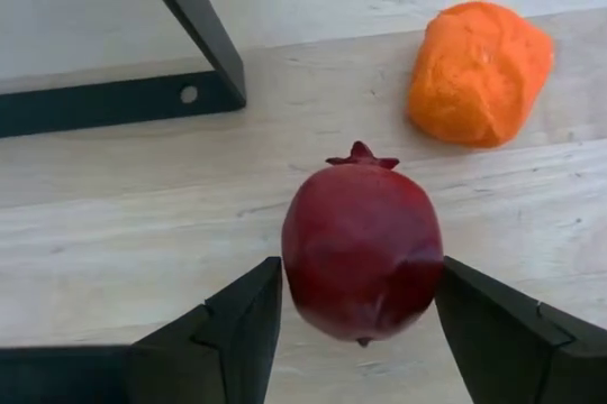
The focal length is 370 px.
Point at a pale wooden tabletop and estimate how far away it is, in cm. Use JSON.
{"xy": [107, 235], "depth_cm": 12.9}
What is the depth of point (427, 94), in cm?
10.7
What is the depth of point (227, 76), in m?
0.102
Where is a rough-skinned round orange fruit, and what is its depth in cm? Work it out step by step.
Pixel: (480, 71)
Opposite edges: (417, 54), (537, 96)
Size in pixels = sqrt((537 - 417)^2 + (96 - 54)^2) = 127 px
Physical size ≈ 3.7 cm
Depth = focal length * physical size / size in pixels = 370 * 3.7 / 127 = 10.8 cm
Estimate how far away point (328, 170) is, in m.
0.099
